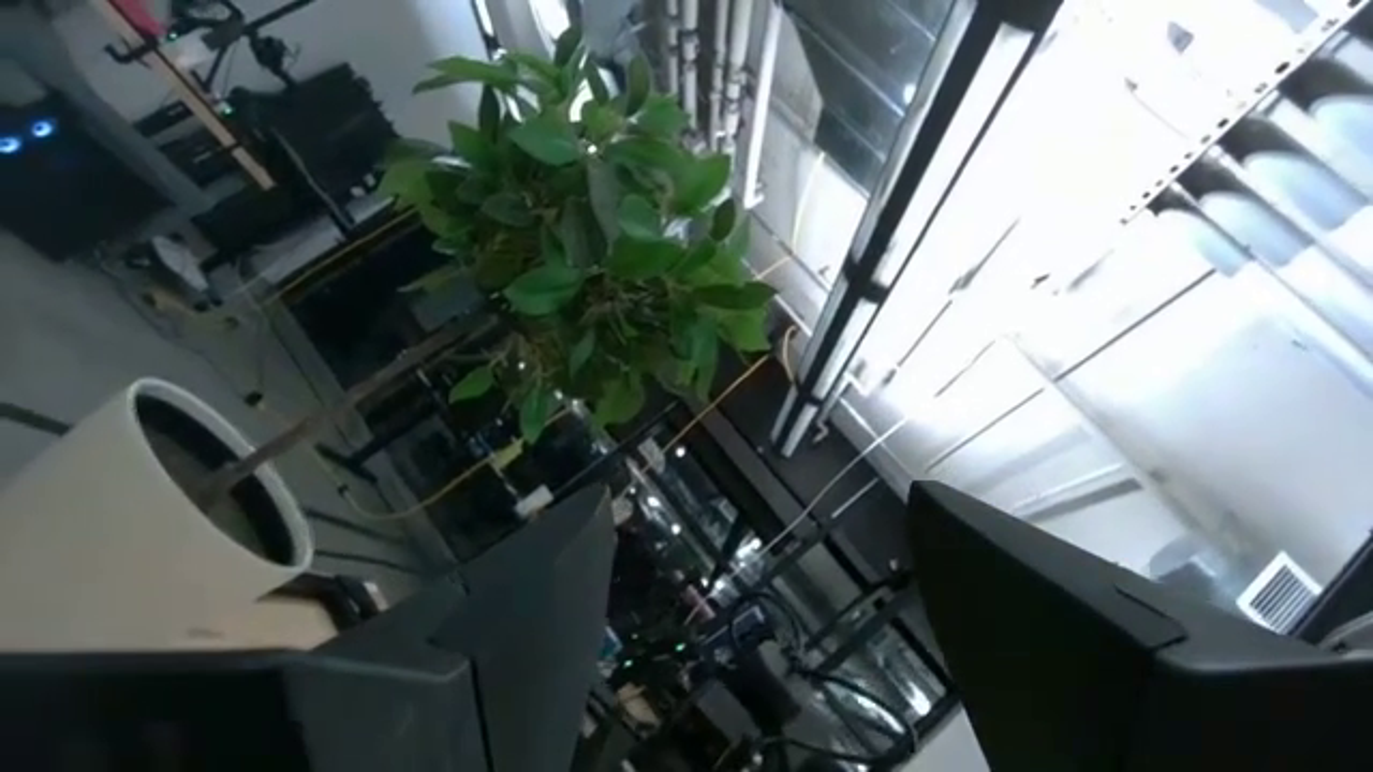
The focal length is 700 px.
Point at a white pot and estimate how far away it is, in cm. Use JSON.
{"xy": [125, 571], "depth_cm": 32.7}
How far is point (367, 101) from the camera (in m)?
4.171
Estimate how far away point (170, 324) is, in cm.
353.9
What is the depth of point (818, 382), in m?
4.112
